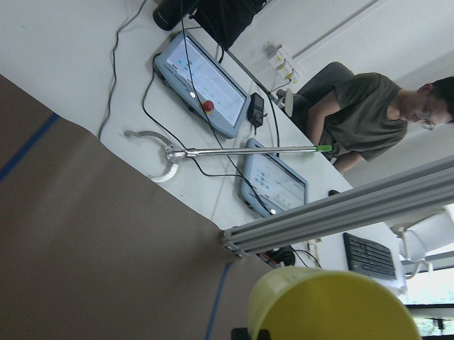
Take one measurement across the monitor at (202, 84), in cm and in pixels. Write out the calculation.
True span: about 28.6 cm
Endpoints: (167, 48), (240, 124)
Apparent span = sqrt((240 - 167)^2 + (124 - 48)^2) = 105 px
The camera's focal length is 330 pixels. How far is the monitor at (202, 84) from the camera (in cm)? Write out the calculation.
Distance from the camera = focal length * true span / apparent span = 330 * 28.6 / 105 = 89.9 cm
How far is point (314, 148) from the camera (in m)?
1.150
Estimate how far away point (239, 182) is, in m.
0.907
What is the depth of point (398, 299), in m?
0.203
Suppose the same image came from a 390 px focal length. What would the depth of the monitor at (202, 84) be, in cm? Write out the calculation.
Distance from the camera = focal length * true span / apparent span = 390 * 28.6 / 105 = 106.2 cm
